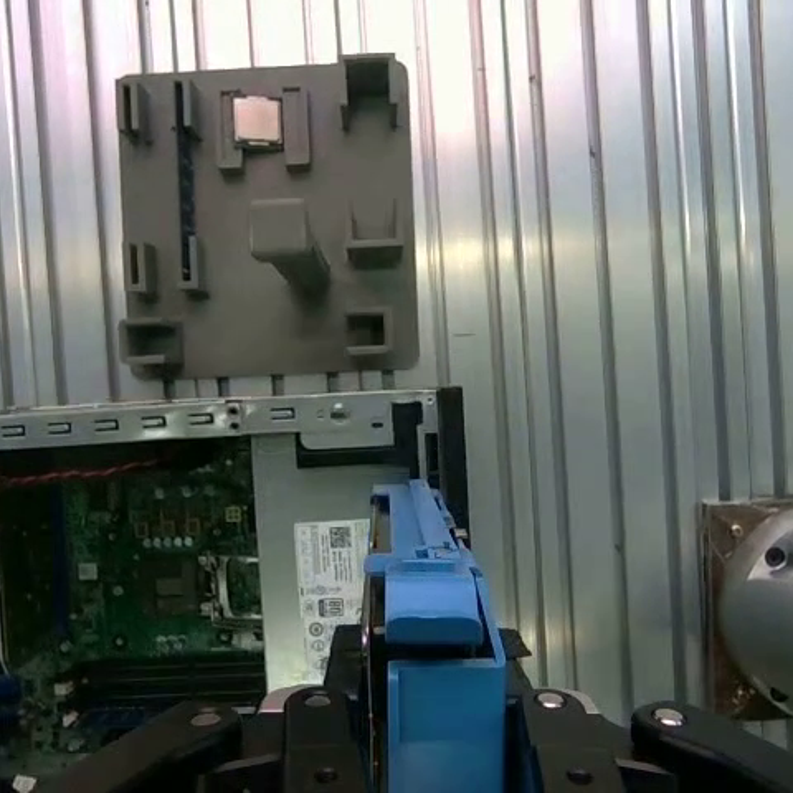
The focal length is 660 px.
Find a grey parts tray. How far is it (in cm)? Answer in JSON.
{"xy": [271, 251], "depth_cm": 32.8}
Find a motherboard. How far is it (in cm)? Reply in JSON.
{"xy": [116, 554], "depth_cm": 46.1}
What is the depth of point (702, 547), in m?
0.472
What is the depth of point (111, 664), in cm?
46.0
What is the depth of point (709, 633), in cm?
47.0
